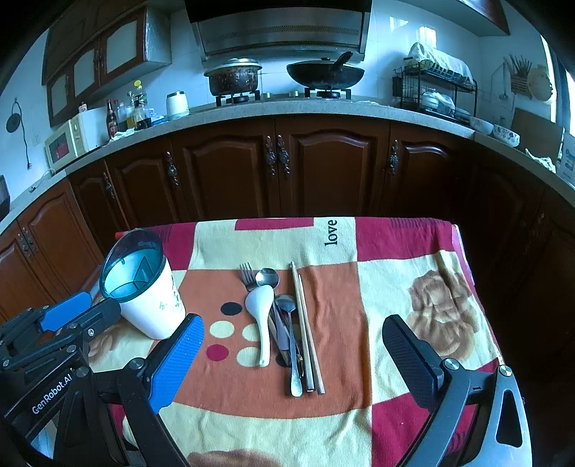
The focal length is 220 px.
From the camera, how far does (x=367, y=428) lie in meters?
0.193

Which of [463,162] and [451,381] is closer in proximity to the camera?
[451,381]

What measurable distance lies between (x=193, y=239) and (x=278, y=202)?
459 millimetres

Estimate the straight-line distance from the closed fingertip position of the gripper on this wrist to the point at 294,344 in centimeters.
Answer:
17.9

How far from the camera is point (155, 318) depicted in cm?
27.0

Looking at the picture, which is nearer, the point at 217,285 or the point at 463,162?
the point at 217,285

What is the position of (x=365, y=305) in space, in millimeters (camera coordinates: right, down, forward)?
(124, 83, 341)

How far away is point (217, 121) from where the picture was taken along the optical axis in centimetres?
63.4

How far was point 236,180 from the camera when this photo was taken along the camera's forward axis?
788 mm

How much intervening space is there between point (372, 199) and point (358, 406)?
0.758m

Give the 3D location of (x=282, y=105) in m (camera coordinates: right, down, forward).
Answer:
(-0.022, -0.475, 0.589)

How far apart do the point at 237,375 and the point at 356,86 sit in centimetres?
138.2

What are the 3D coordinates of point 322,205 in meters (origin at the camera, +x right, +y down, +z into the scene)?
(0.128, -0.193, 0.841)

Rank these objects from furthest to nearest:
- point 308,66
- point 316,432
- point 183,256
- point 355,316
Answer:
point 308,66 → point 183,256 → point 355,316 → point 316,432

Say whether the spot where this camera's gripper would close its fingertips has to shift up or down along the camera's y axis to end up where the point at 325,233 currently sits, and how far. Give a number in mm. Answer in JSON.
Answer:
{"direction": "up", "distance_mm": 79}

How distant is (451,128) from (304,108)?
55.6 centimetres

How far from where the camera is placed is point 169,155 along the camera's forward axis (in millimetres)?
707

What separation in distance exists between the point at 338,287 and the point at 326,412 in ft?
0.692

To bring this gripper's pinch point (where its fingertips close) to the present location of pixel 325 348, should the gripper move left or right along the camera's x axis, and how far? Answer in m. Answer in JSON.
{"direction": "right", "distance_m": 0.049}

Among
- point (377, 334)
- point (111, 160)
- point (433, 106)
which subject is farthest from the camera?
point (433, 106)

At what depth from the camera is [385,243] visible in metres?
0.415

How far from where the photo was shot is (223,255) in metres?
0.436

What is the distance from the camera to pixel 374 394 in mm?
225

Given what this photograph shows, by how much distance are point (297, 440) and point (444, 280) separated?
0.377 meters

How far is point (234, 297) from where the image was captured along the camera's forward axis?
0.371 metres

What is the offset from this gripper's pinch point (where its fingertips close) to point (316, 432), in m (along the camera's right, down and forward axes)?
(0.031, 0.172, 0.069)
